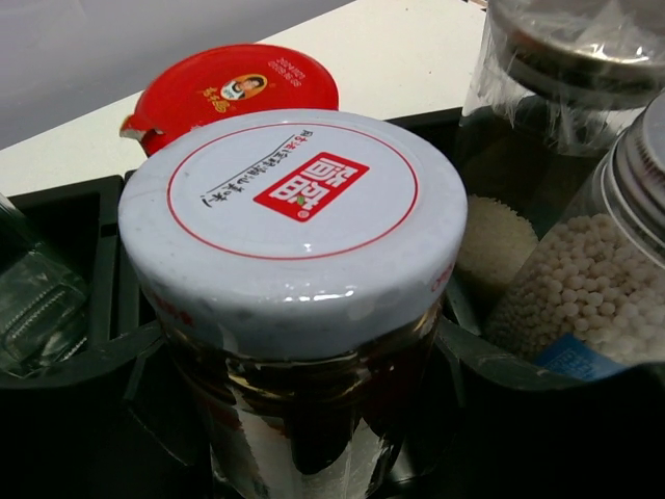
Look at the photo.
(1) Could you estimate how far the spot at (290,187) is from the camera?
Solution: roughly 76 millimeters
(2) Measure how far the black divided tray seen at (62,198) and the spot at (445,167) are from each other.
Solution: roughly 176 millimeters
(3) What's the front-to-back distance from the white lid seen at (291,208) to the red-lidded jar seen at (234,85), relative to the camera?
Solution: roughly 59 millimeters
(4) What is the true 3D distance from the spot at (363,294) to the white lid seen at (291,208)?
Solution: roughly 21 millimeters
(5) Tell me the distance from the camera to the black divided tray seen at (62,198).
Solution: roughly 183 millimeters
